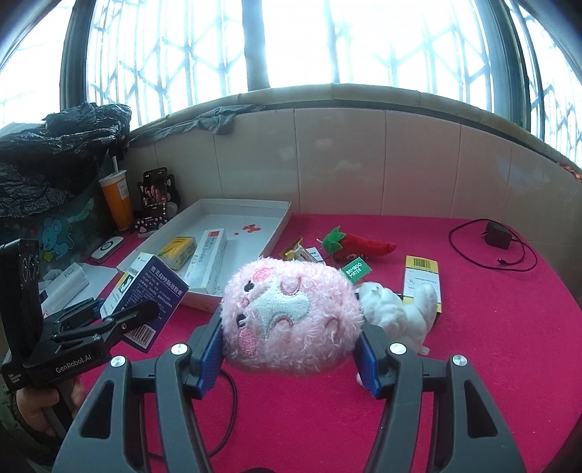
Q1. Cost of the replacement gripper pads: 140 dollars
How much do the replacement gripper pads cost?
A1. 140 dollars

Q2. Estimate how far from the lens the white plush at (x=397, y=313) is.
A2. Approximately 177 millimetres.

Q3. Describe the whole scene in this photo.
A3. Robotic grippers reach over a table with a bright pink surface, with one pair holding a fluffy pink item in the center and another at the left holding a small box. A white tray with boxes, a white plush toy and various small items sit on the table. Behind it are a pale padded partition and bright windows.

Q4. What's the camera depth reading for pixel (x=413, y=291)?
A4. Approximately 261 millimetres.

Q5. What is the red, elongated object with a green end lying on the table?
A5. A chili pepper toy

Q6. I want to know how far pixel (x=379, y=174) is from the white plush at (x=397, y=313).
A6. Approximately 374 millimetres.

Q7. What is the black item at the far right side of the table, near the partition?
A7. A power adapter with a cable

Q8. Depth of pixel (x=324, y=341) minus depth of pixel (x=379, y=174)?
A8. Approximately -379 millimetres.

